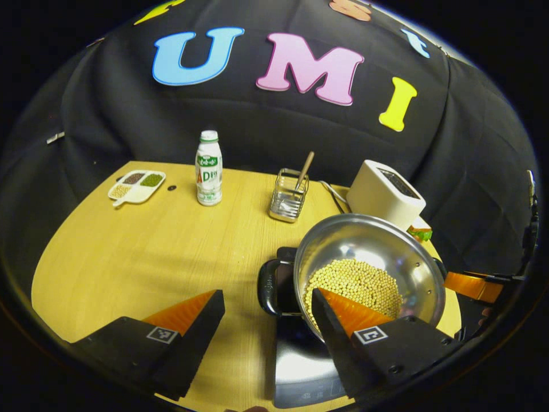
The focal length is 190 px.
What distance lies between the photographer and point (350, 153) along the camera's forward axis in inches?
26.89

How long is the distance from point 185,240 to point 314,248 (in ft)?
0.866

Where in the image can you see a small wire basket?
(287, 200)

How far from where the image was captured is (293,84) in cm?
50.2

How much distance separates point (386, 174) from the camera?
44.0cm

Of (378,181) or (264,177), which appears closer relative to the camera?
(378,181)

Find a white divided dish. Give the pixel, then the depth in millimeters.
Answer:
(136, 186), 429 millimeters

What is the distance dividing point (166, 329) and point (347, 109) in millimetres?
768

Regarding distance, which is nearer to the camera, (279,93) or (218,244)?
(218,244)

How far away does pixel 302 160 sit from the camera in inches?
27.62

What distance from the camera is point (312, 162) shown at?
27.94 inches

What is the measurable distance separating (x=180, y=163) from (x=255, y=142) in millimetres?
315

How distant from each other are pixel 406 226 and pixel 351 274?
24.1cm

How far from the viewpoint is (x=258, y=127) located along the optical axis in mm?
608

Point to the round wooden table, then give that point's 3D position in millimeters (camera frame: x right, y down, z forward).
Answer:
[131,269], at (-278, 139, 255)

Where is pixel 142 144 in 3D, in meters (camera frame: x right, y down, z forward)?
(-0.523, -0.284, 0.554)

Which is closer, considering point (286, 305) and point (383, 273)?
point (286, 305)

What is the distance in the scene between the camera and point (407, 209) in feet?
1.124

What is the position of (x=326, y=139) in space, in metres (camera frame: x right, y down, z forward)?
(0.201, -0.289, 0.645)

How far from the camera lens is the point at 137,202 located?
1.276 ft
